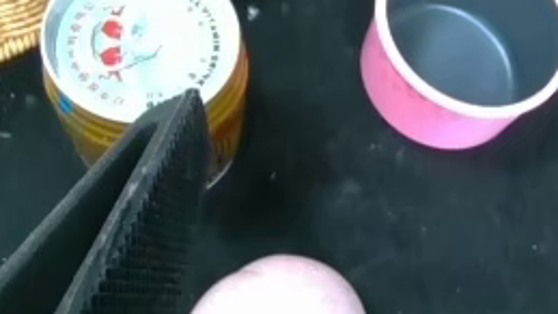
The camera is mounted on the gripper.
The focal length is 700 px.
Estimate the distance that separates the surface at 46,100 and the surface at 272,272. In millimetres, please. roughly 127 millimetres
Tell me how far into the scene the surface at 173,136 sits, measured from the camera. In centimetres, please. Looks like 11.0 centimetres.
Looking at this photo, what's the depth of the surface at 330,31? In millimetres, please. Roughly 335 millimetres.
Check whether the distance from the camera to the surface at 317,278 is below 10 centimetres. No
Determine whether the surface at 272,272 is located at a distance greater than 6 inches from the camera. Yes
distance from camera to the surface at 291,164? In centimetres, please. I'd say 31.3 centimetres.
